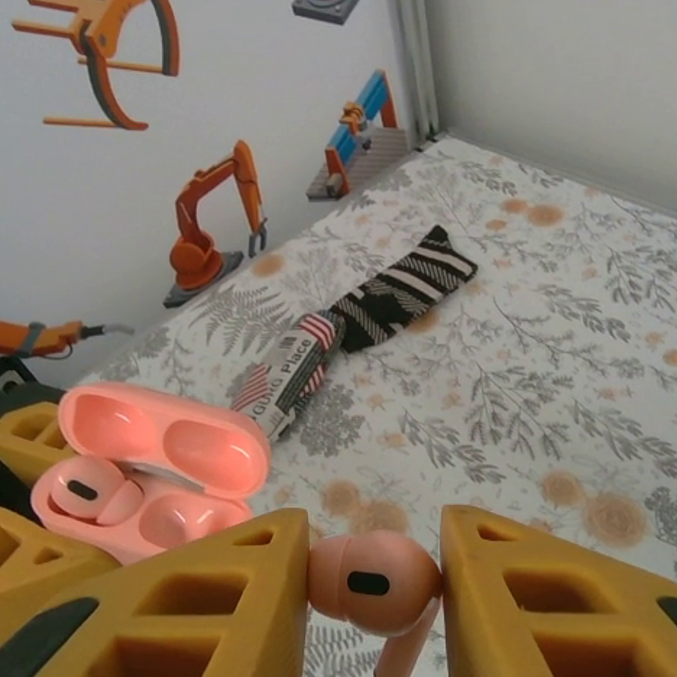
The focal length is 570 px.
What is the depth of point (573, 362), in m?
0.508
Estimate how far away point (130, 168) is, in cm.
63.3
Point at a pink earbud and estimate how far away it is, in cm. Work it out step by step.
Pixel: (91, 489)
Opposite edges: (52, 477), (141, 504)
Apparent size = √((141 - 52)² + (504 - 477)²) = 93 px
Real size ≈ 2.2 cm
Depth = focal length · real size / apparent size = 570 · 2.2 / 93 = 13.5 cm
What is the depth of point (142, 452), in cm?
15.1
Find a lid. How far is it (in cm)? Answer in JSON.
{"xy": [204, 446], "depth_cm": 14.8}
